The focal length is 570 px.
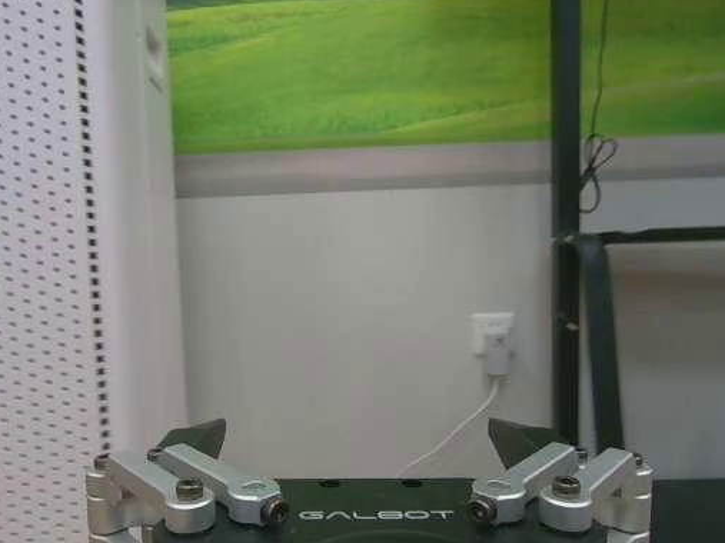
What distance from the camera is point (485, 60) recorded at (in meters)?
1.135

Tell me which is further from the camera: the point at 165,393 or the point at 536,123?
the point at 536,123

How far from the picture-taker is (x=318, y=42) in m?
1.113

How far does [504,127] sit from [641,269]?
399 mm

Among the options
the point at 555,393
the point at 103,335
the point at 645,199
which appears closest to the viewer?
the point at 103,335

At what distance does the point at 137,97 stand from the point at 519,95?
0.755m

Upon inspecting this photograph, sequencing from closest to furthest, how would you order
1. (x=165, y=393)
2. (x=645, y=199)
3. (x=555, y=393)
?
(x=165, y=393), (x=555, y=393), (x=645, y=199)

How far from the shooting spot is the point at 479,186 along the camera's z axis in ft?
3.748

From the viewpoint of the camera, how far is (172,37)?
43.00 inches

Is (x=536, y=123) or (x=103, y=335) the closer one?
(x=103, y=335)

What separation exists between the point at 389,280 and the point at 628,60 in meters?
0.637

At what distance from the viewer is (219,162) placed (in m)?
1.106

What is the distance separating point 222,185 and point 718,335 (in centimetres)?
105.1

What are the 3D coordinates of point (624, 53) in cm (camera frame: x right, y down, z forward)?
(51.2, -42.7, 115.3)

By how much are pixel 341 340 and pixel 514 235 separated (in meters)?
0.406

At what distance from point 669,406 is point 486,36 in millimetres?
838

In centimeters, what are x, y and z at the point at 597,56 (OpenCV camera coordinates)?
(45.8, -42.1, 115.0)

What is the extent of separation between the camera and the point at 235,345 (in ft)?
3.677

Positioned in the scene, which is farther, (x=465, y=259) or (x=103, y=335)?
(x=465, y=259)

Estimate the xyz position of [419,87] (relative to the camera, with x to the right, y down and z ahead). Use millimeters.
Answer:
(110, -359, 1129)

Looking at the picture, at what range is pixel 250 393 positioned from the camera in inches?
44.36

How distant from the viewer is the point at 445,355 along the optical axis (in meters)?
1.149

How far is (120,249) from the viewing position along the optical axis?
602 mm
